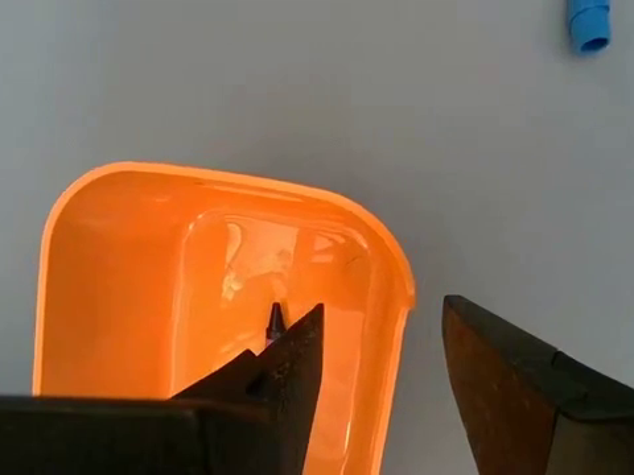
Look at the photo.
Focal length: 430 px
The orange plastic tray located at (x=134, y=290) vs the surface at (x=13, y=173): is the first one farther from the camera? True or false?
false
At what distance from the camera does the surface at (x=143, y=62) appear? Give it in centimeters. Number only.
17.6
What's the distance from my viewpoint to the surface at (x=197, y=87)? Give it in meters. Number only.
0.172
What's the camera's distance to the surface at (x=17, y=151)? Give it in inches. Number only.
7.6
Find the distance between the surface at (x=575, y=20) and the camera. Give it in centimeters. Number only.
13.5
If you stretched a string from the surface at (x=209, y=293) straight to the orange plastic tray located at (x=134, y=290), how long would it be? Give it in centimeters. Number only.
2.9
